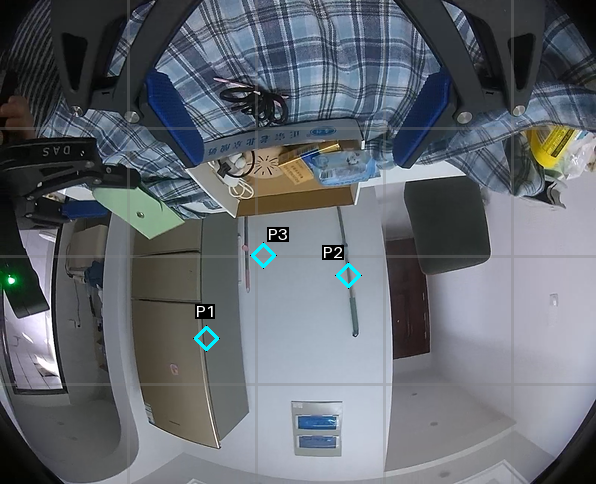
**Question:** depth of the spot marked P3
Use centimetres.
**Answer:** Judging by eye, the spot marked P3 is 148.6 centimeters from the camera.

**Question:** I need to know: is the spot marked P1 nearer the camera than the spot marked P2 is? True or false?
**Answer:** True.

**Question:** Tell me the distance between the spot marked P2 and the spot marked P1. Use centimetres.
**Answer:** The estimated distance from the spot marked P1 to the spot marked P2 is 87.6 centimeters.

